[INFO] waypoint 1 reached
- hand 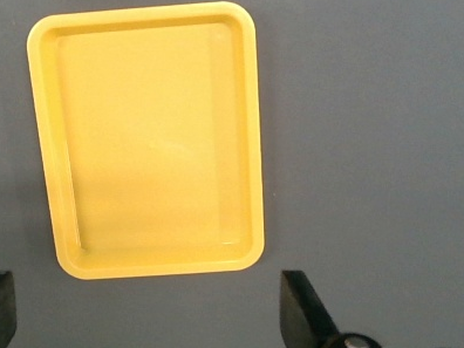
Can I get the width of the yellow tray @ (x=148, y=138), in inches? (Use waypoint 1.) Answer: 10.5in
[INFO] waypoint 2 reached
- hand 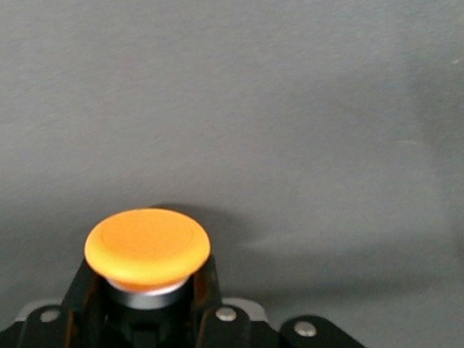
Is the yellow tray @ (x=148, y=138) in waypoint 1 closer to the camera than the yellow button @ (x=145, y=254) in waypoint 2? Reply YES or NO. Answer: NO
